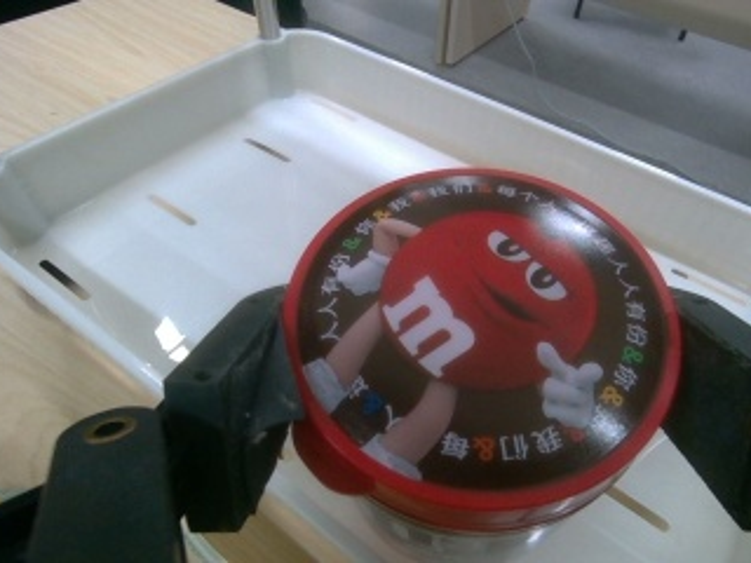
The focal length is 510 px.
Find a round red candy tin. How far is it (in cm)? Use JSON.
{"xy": [482, 315], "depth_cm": 8.2}
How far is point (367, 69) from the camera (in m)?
0.286
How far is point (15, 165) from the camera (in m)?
0.212
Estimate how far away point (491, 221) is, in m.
0.093
